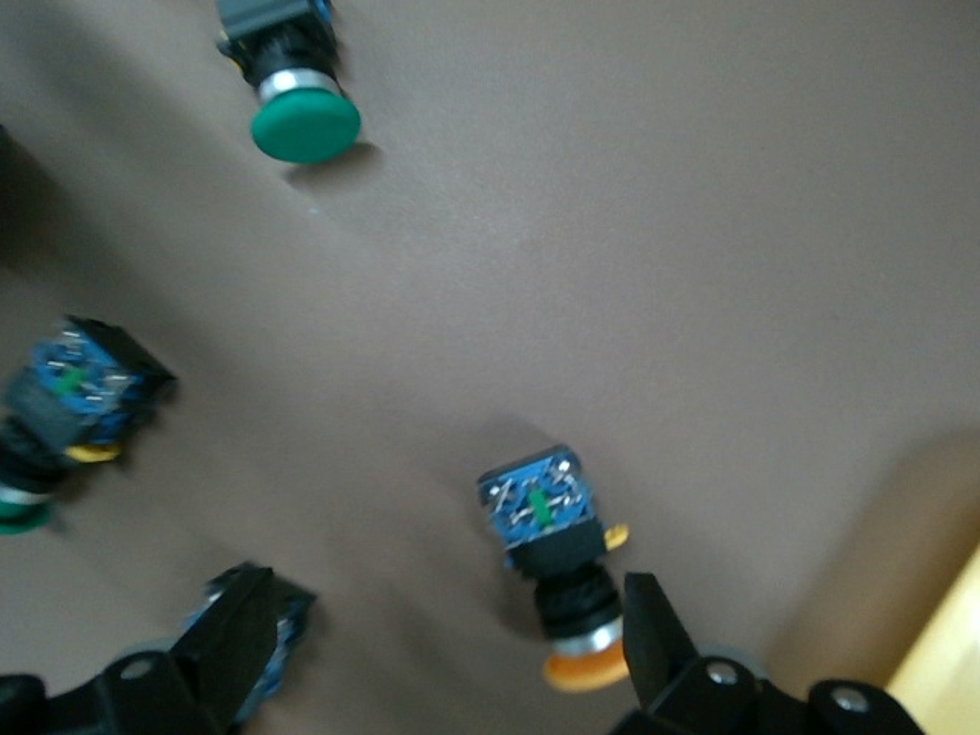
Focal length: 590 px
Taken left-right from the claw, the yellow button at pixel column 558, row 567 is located thirty-two millimetres right.
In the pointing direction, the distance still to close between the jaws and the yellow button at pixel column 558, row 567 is twenty-nine millimetres.
